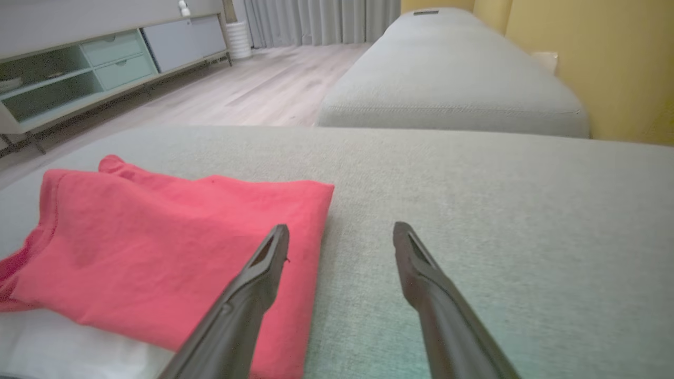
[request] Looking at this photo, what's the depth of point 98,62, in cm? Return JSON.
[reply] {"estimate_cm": 160}
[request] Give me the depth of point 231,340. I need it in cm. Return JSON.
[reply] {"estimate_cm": 6}
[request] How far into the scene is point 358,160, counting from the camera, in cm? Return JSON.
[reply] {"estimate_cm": 28}
